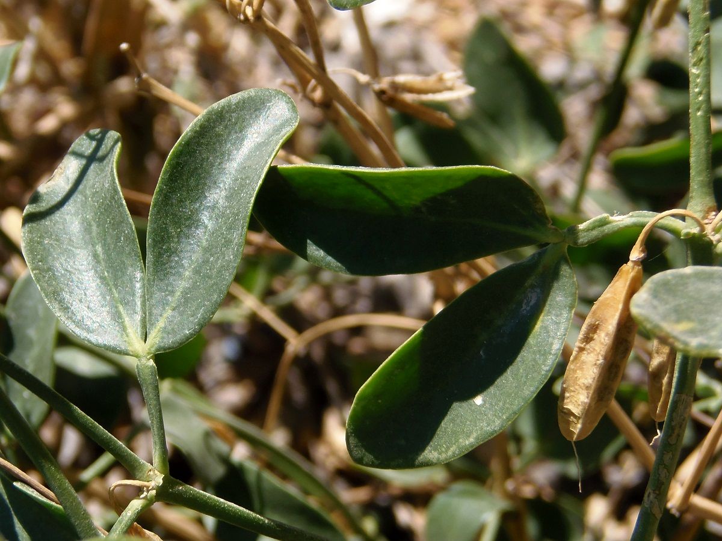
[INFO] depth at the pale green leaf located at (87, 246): 5 in.
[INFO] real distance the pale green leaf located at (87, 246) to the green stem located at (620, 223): 2 in.
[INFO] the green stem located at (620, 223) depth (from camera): 5 in.
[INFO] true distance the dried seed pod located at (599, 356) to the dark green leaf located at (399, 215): 1 in.
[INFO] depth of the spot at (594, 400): 5 in.
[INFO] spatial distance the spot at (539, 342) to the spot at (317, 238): 1 in.
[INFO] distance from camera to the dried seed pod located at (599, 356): 4 in.
